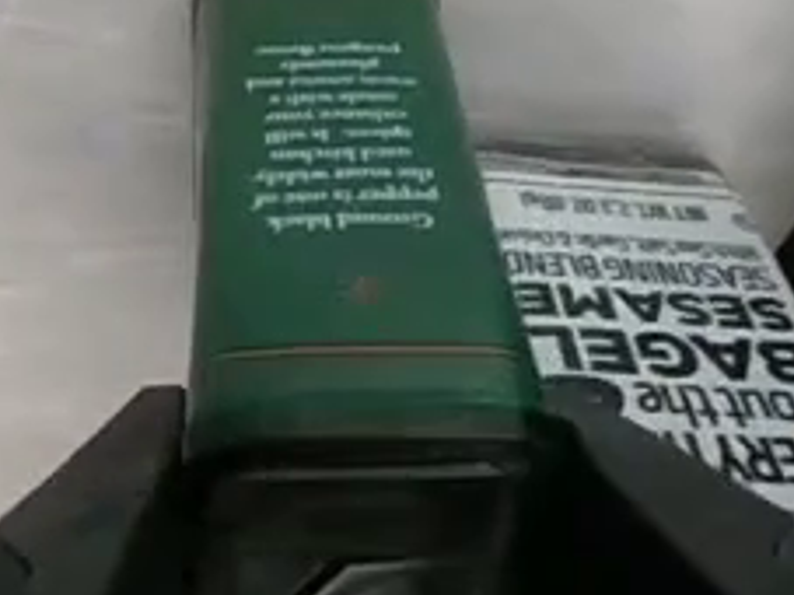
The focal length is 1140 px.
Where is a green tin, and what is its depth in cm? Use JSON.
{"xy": [334, 208], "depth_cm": 10.9}
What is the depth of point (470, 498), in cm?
8.9
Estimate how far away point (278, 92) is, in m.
0.12
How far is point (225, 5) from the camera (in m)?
0.14
